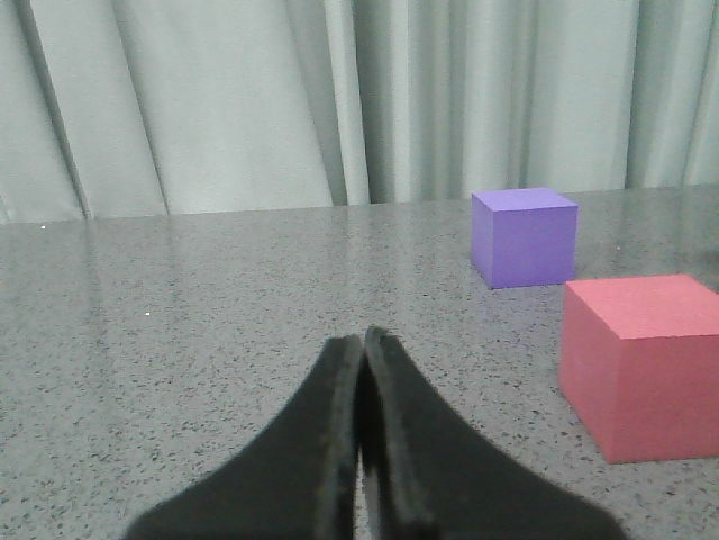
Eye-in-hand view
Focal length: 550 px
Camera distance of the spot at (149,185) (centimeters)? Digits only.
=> 64.6
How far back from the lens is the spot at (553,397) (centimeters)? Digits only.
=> 27.7
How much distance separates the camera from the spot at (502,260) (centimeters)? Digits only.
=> 40.0
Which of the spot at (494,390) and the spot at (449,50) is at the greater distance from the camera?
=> spot at (449,50)
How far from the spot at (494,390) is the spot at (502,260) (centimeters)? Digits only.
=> 13.5
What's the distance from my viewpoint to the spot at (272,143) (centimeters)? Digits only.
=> 63.8
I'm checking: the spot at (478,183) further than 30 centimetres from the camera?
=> yes
